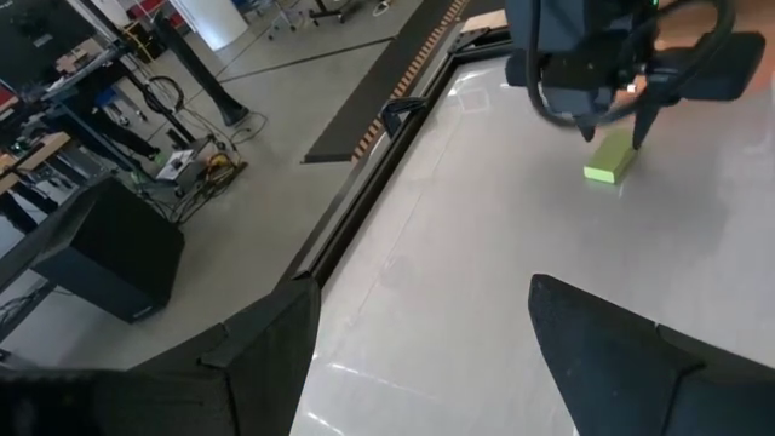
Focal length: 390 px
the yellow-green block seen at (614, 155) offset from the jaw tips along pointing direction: 28.2 cm.
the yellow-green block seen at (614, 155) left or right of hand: Right.
